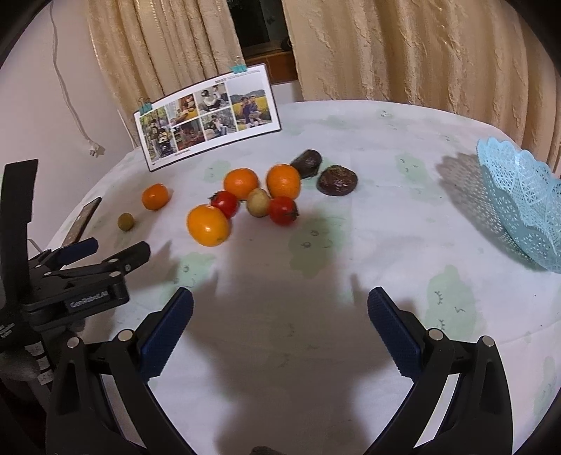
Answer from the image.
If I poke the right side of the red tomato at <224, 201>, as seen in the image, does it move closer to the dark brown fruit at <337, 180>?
No
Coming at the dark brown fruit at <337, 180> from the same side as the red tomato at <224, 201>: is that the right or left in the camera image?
Left
